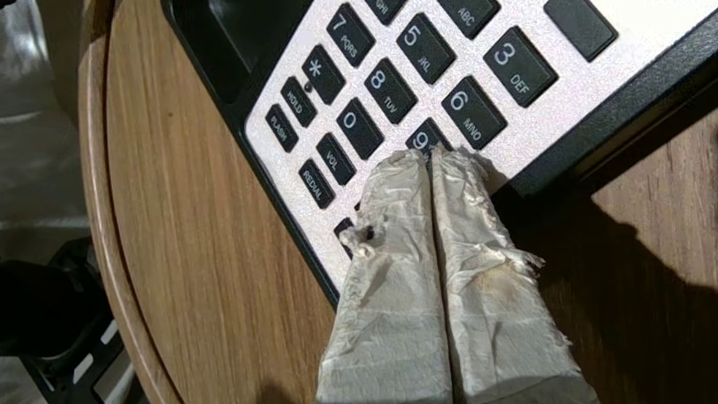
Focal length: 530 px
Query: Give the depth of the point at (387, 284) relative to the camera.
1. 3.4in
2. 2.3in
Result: 1
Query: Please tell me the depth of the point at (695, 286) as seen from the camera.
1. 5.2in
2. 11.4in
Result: 1
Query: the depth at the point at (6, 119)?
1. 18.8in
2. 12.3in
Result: 1
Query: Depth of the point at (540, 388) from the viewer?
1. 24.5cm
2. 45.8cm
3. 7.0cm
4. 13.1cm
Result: 3
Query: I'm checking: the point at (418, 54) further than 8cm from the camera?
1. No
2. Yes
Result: 2
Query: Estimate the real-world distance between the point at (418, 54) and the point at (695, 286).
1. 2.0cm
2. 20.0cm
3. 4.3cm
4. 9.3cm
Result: 4
